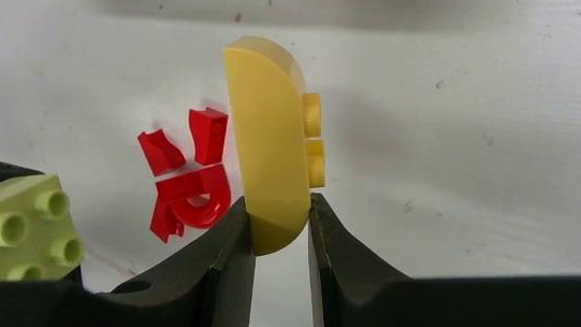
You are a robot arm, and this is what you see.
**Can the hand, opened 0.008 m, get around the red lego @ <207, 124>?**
No.

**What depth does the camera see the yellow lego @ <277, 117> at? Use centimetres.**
~11.4 cm.

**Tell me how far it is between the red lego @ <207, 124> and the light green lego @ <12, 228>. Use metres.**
~0.147 m.

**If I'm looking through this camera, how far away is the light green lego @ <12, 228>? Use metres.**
~0.116 m.

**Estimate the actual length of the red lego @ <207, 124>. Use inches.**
~1.4 in.

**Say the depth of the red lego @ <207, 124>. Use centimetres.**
~25.6 cm.

